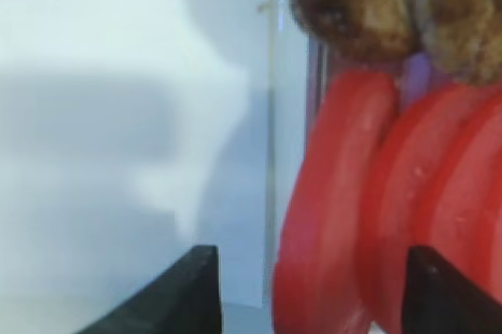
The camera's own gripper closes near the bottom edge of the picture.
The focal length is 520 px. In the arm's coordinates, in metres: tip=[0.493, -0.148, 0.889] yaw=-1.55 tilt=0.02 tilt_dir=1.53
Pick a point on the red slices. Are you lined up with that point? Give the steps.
Red slices: pixel (329, 248)
Where the gripper would land: (314, 323)
Error right in the picture ~ 0.003 m
Error up in the picture ~ 0.023 m
Picture right, in the arm's axes = (cos(yaw), sin(yaw)) = (cos(-1.55), sin(-1.55)) = (0.021, -1.000)
Picture up, in the arm's axes = (-sin(yaw), cos(yaw)) = (1.000, 0.021)
Move = error right * picture right + error up * picture up = 0.003 * (0.021, -1.000) + 0.023 * (1.000, 0.021) = (0.023, -0.003) m
New position = tip + move = (0.493, -0.148) + (0.023, -0.003) = (0.516, -0.151) m
Distance to move = sqrt(0.023**2 + (-0.003)**2) = 0.023 m
Lined up (within 0.02 m)? 0.023 >= 0.02, so no
